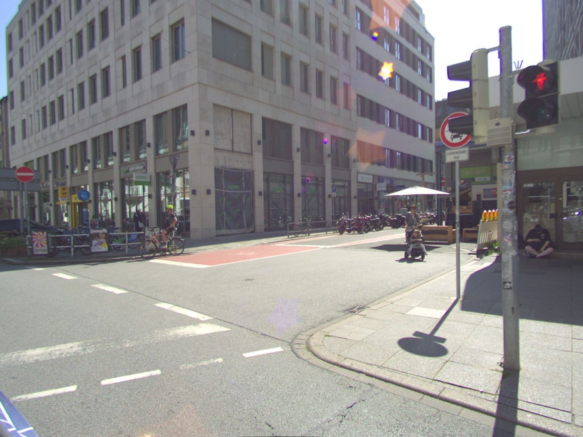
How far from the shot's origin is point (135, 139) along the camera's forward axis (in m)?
25.3

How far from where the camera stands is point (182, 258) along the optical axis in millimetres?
13633

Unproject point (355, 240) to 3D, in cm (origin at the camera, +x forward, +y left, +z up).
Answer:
(1788, -311, -107)

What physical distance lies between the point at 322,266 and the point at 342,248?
184 inches

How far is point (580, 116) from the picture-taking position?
415 inches

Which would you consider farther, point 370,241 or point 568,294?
point 370,241

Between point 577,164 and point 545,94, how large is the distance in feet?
31.3

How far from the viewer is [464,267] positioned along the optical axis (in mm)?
9737

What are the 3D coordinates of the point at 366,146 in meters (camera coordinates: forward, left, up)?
(36.86, -7.55, 7.09)

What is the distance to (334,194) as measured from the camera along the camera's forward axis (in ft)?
103

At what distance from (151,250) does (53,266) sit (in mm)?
3258

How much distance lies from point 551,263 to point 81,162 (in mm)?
34054

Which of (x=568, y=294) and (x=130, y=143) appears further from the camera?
(x=130, y=143)

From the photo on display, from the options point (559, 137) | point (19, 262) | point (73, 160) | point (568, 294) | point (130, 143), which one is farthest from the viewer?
point (73, 160)

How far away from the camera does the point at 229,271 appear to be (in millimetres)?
9797

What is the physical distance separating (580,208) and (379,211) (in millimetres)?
22010

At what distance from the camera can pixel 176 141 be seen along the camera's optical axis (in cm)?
2236

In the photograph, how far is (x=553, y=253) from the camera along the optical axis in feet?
34.9

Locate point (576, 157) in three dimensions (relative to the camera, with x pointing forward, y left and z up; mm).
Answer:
(10621, -8212, 1718)

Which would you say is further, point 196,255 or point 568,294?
point 196,255

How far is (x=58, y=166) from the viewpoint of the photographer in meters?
35.0

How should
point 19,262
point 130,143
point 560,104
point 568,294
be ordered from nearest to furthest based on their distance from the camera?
1. point 560,104
2. point 568,294
3. point 19,262
4. point 130,143

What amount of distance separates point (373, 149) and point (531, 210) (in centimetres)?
2589
